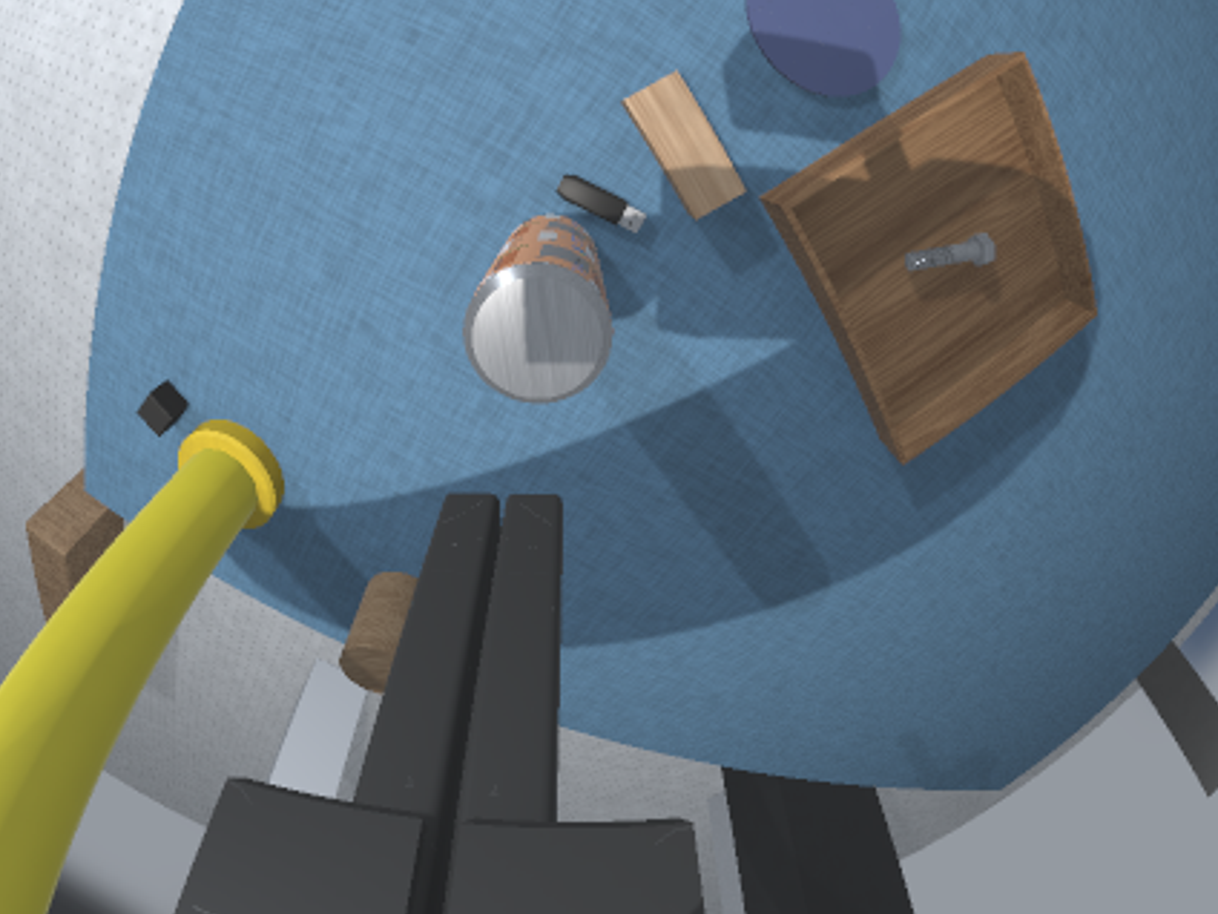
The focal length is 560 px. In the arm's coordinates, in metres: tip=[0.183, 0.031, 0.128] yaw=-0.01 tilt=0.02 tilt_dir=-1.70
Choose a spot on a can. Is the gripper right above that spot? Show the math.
Can: pixel (541, 314)
Spot straight below the gripper: (541, 307)
Error right in the picture ≈ -0.001 m
Error up in the picture ≈ -0.003 m
Picture right, in the arm's axes = (cos(yaw), sin(yaw)) = (cos(-0.01), sin(-0.01)) = (1.000, -0.010)
Picture up, in the arm's axes = (-sin(yaw), cos(yaw)) = (0.010, 1.000)
Move = error right × picture right + error up × picture up = -0.001 × (1.000, -0.010) + (-0.003) × (0.010, 1.000) = (-0.001, -0.003) m
Goal = tip + move = (0.183, 0.031) + (-0.001, -0.003) = (0.182, 0.028) m
Length of the move = √((-0.001)² + (-0.003)²) = 0.003 m
Lined up (within 0.02 m)? 0.003 < 0.02, so yes
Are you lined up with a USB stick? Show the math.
USB stick: pixel (598, 202)
Spot straight below the gripper: (541, 307)
Error right in the picture ≈ 0.025 m
Error up in the picture ≈ 0.021 m
Picture right, in the arm's axes = (cos(yaw), sin(yaw)) = (cos(-0.01), sin(-0.01)) = (1.000, -0.010)
Picture up, in the arm's axes = (-sin(yaw), cos(yaw)) = (0.010, 1.000)
Move = error right × picture right + error up × picture up = 0.025 × (1.000, -0.010) + 0.021 × (0.010, 1.000) = (0.025, 0.021) m
Goal = tip + move = (0.183, 0.031) + (0.025, 0.021) = (0.208, 0.052) m
Length of the move = √(0.025² + 0.021²) = 0.033 m
Lined up (within 0.02 m)? 0.033 ≥ 0.02, so no
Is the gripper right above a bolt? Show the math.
Bolt: pixel (952, 251)
Spot straight below the gripper: (541, 307)
Error right in the picture ≈ 0.248 m
Error up in the picture ≈ 0.009 m
Picture right, in the arm's axes = (cos(yaw), sin(yaw)) = (cos(-0.01), sin(-0.01)) = (1.000, -0.010)
Picture up, in the arm's axes = (-sin(yaw), cos(yaw)) = (0.010, 1.000)
Move = error right × picture right + error up × picture up = 0.248 × (1.000, -0.010) + 0.009 × (0.010, 1.000) = (0.248, 0.007) m
Goal = tip + move = (0.183, 0.031) + (0.248, 0.007) = (0.431, 0.038) m
Length of the move = √(0.248² + 0.007²) = 0.248 m
Lined up (within 0.02 m)? 0.248 ≥ 0.02, so no
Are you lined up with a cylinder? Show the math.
Cylinder: pixel (377, 630)
Spot straight below the gripper: (541, 307)
Error right in the picture ≈ -0.129 m
Error up in the picture ≈ -0.254 m
Picture right, in the arm's axes = (cos(yaw), sin(yaw)) = (cos(-0.01), sin(-0.01)) = (1.000, -0.010)
Picture up, in the arm's axes = (-sin(yaw), cos(yaw)) = (0.010, 1.000)
Move = error right × picture right + error up × picture up = -0.129 × (1.000, -0.010) + (-0.254) × (0.010, 1.000) = (-0.132, -0.253) m
Goal = tip + move = (0.183, 0.031) + (-0.132, -0.253) = (0.051, -0.222) m
Length of the move = √((-0.132)² + (-0.253)²) = 0.285 m
Lined up (within 0.02 m)? 0.285 ≥ 0.02, so no
